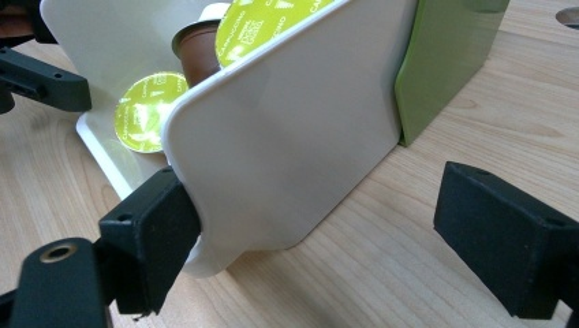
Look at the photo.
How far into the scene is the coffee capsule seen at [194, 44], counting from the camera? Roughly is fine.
142 millimetres.
